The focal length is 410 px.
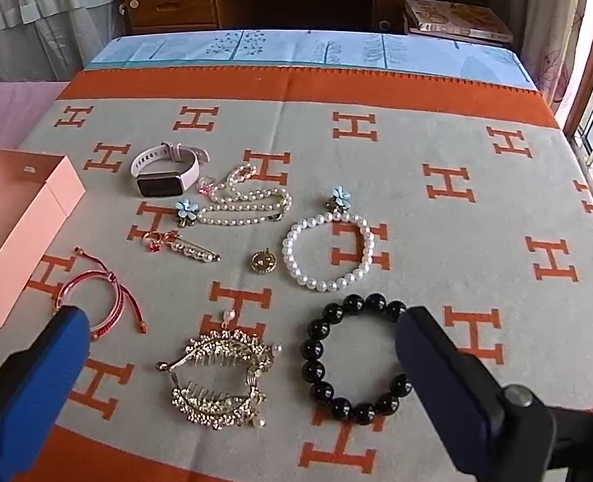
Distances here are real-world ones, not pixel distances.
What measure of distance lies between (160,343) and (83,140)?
27.8 cm

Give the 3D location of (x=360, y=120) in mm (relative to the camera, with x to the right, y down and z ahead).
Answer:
(70, -125, 413)

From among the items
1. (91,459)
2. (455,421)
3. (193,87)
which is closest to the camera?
(455,421)

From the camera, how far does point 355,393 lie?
0.823 feet

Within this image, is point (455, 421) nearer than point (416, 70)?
Yes

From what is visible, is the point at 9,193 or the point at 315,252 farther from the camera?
the point at 9,193

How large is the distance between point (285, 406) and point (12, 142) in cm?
70.9

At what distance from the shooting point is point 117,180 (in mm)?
371

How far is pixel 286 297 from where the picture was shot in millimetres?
295

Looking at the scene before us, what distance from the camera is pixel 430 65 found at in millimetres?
486

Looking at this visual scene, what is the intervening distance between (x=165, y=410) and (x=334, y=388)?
0.112m

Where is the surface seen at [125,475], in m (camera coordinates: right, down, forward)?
(-0.103, 0.156, 0.215)

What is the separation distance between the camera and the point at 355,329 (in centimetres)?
27.8

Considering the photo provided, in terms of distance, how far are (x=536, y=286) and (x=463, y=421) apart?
0.264 meters

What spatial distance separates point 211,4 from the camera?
1.107m

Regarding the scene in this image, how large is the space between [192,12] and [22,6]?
649 millimetres

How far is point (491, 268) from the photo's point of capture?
11.90 inches

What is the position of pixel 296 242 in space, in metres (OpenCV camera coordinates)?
(0.000, 0.001, 0.324)

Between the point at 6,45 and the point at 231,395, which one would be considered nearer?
the point at 231,395

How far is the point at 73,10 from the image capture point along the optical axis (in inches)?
41.17

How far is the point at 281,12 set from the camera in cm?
123.9

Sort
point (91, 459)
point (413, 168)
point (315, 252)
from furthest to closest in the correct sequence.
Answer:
point (413, 168), point (315, 252), point (91, 459)

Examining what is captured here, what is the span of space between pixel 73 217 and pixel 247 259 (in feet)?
0.584
